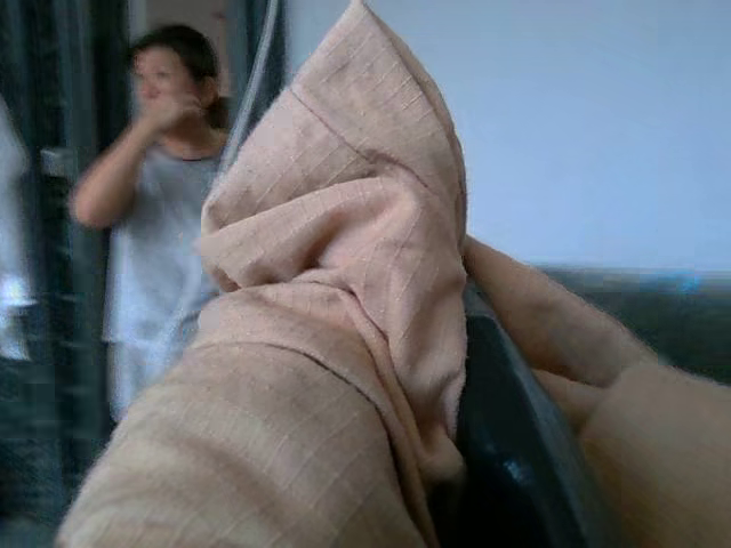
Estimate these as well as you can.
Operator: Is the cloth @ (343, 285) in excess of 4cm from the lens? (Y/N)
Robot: Y
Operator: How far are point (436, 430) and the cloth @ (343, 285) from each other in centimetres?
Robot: 2.4
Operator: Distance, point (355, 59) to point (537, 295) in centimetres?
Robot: 5.5
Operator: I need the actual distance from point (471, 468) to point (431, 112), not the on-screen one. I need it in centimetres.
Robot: 5.4
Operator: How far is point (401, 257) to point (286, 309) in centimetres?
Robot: 1.9
